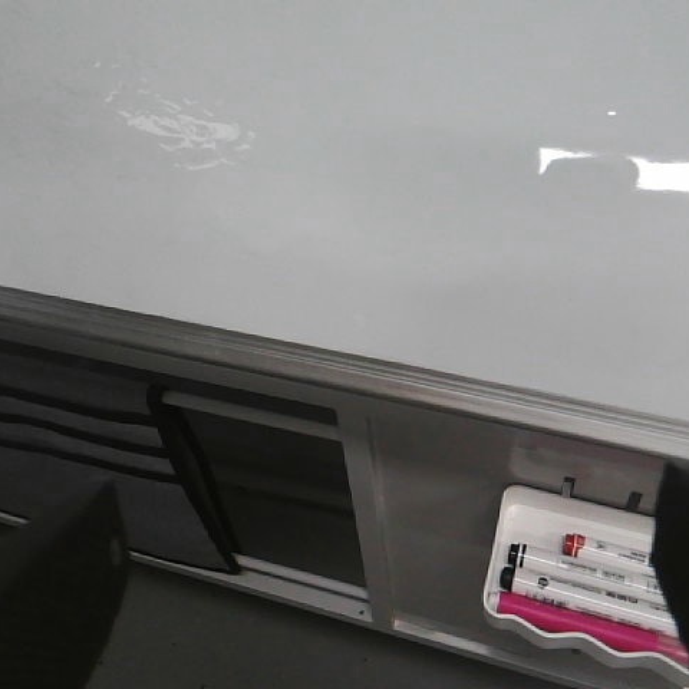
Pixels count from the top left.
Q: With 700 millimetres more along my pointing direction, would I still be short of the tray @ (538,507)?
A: no
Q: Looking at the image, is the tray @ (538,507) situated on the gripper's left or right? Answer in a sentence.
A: With respect to the fingers, the tray @ (538,507) is located on the right.
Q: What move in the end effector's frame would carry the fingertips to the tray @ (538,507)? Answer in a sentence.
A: Using the gripper's own axes, the move from the fingertips to the tray @ (538,507) is 97 millimetres to the right, 196 millimetres down and 284 millimetres forward.
